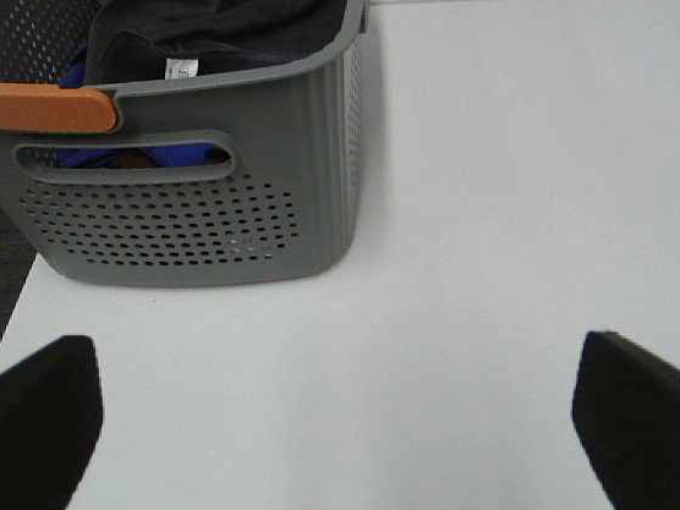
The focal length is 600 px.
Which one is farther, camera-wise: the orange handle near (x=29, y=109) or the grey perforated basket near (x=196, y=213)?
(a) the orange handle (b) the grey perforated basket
b
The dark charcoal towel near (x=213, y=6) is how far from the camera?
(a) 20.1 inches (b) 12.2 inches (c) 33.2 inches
a
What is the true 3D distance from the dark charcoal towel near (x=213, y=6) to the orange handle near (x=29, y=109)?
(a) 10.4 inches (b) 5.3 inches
a
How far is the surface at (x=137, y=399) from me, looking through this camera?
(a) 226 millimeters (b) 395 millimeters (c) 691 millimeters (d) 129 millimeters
b
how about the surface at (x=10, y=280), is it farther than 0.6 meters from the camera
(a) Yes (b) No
a
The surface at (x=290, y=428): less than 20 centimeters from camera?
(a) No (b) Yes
a
